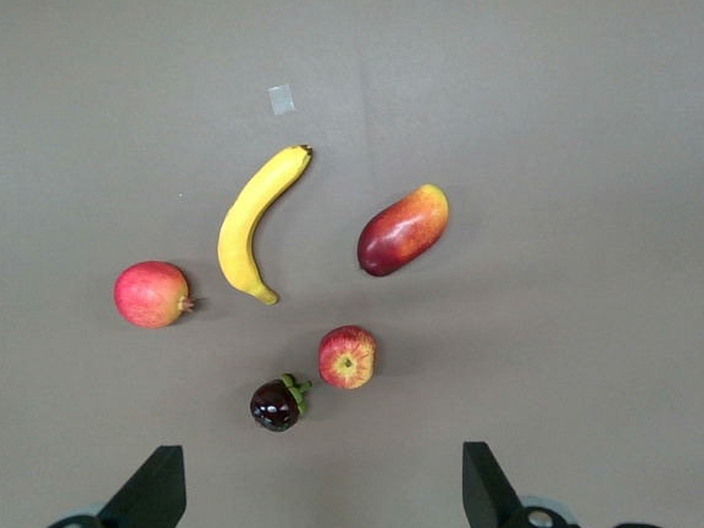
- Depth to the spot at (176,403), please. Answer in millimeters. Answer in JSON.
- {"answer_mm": 608}
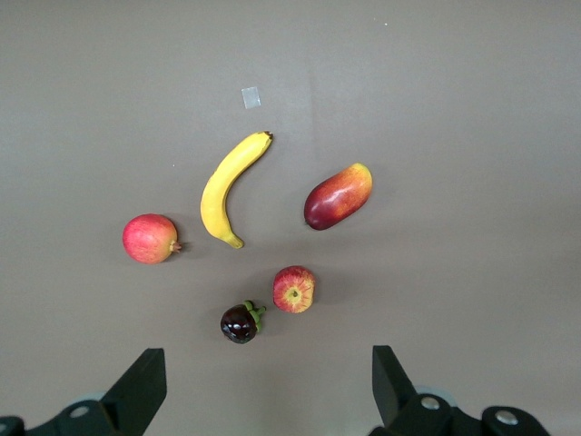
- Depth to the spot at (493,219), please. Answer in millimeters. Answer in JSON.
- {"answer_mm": 568}
